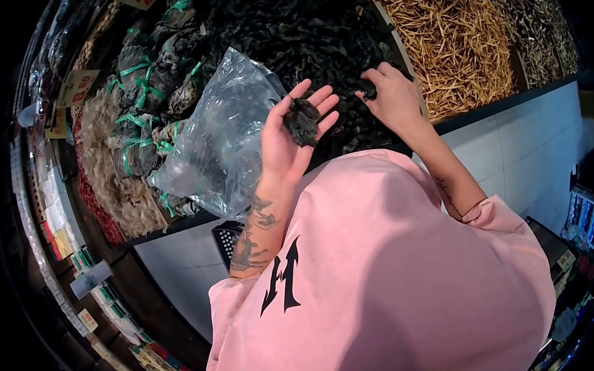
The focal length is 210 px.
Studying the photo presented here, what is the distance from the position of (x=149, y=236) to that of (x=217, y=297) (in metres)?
0.55

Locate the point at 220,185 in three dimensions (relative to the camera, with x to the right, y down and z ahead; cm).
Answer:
(-17.7, 0.0, 46.0)

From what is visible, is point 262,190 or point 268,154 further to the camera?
point 262,190

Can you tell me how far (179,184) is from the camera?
449mm

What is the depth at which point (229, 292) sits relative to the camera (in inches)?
11.66

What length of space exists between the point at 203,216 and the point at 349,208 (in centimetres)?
46.0

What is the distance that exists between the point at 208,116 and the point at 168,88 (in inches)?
5.56

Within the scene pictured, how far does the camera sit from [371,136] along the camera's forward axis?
42.8cm

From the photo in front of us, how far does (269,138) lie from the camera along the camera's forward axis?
25.6 cm

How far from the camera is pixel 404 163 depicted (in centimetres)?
39.1

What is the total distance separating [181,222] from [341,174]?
55.0 centimetres

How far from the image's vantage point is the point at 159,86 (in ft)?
1.07

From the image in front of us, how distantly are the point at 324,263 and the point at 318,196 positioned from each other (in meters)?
0.12

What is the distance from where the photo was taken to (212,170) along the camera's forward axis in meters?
0.44

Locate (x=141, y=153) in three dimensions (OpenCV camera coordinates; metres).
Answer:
(-0.412, -0.079, 0.424)

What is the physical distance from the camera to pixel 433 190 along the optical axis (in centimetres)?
36.6

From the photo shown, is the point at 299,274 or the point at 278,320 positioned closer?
the point at 278,320

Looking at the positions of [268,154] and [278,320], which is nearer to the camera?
[278,320]

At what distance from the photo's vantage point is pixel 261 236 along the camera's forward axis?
0.33 meters

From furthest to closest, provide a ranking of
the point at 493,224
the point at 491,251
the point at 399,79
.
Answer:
the point at 399,79, the point at 493,224, the point at 491,251

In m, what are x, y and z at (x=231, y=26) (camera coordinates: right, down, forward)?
(-0.146, -0.331, 0.325)

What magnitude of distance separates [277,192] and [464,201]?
0.31 m

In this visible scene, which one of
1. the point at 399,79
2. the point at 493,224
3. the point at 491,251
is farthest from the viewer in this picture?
the point at 399,79
